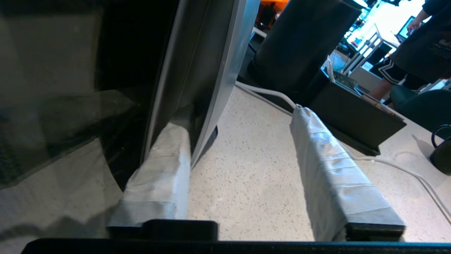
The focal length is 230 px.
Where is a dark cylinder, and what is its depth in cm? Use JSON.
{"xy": [314, 23], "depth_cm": 38.1}
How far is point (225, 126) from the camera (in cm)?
37.4
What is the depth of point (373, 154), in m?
0.448
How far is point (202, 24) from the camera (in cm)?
10.9
